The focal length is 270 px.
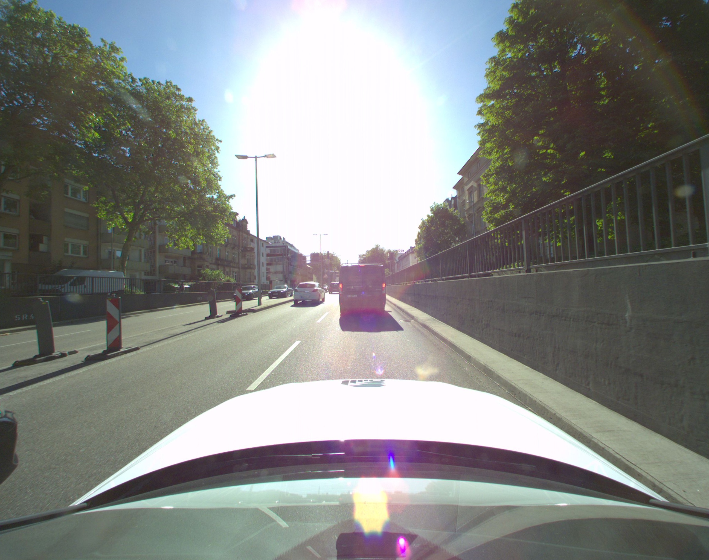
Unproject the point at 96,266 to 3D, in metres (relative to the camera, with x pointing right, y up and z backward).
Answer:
(-27.27, 1.26, -27.56)

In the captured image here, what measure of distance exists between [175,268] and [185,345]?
3796 cm

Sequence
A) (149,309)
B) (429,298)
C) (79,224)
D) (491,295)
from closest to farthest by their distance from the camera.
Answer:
(491,295), (429,298), (149,309), (79,224)

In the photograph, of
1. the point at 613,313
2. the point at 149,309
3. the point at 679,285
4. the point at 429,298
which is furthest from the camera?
the point at 149,309

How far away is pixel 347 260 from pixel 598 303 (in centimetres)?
929

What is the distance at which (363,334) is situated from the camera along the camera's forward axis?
7.40m

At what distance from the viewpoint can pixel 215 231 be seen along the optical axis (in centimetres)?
2846

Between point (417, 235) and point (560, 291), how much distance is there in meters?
38.7

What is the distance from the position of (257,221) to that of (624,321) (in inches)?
617

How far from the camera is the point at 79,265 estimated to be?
25948 millimetres

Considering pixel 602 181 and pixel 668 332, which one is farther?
pixel 602 181

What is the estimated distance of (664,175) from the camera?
97.7 inches

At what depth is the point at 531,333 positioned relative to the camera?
13.0ft

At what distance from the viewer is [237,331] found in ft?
26.1

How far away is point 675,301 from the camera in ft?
6.91

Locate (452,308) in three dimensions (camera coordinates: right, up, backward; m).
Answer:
(2.55, -0.81, -7.30)

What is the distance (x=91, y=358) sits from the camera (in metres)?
5.30

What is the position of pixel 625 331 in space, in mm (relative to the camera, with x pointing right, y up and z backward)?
(2547, -502, -2540)

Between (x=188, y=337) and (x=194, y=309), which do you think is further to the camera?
(x=194, y=309)

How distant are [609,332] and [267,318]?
33.2 feet

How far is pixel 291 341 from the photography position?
21.9 ft

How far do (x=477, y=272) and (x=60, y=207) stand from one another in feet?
118
